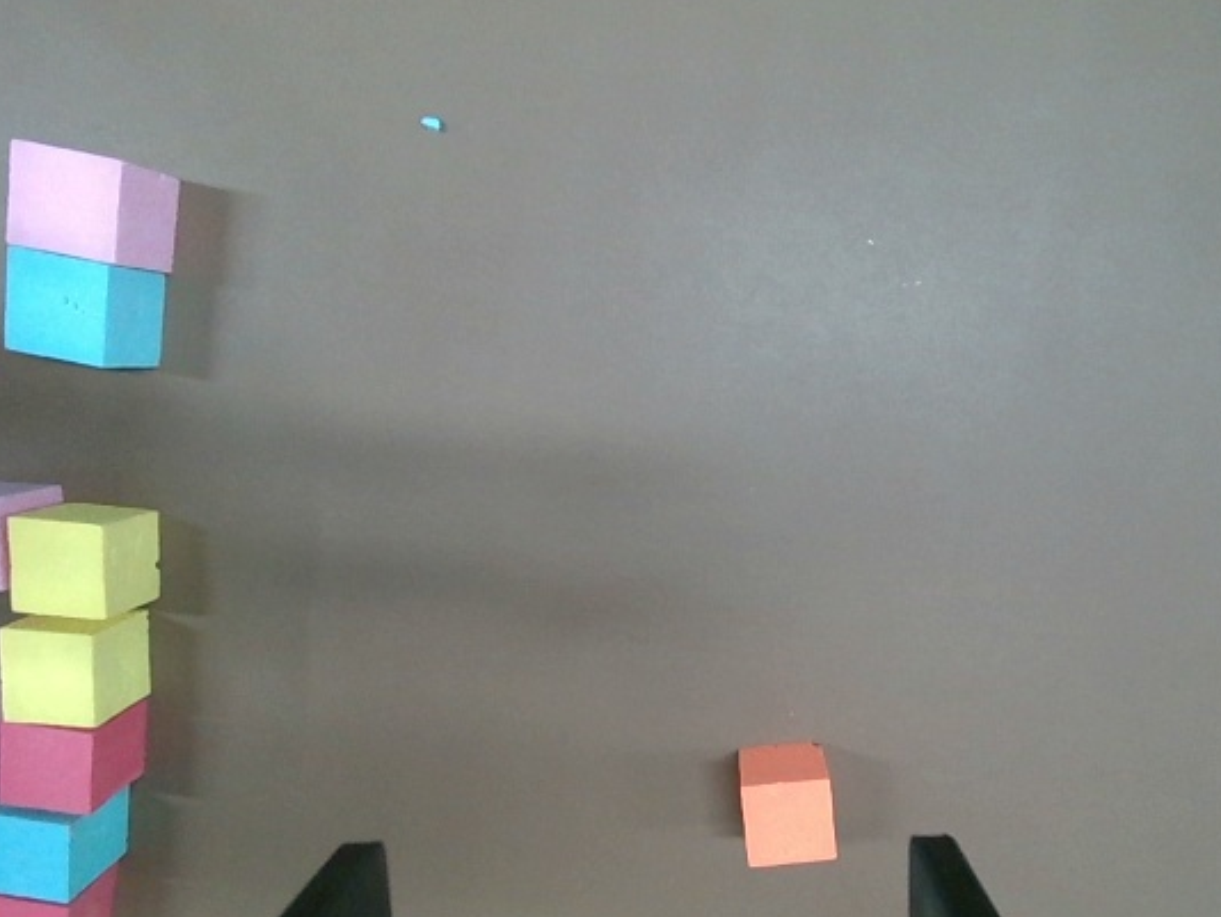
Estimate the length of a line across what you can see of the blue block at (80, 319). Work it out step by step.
Actual span ≈ 6.0 cm
Endpoints: (73, 360), (91, 261)
Span in the image = sqrt((91 - 73)^2 + (360 - 261)^2) = 101 px
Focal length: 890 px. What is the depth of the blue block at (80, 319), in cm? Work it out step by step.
Distance = focal length * actual span / span in the image = 890 * 6.0 / 101 = 52.9 cm
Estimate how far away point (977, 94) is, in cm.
55.5
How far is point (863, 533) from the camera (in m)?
0.609
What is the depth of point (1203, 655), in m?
0.626
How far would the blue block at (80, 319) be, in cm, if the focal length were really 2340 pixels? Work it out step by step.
Distance = focal length * actual span / span in the image = 2340 * 6.0 / 101 = 139.0 cm
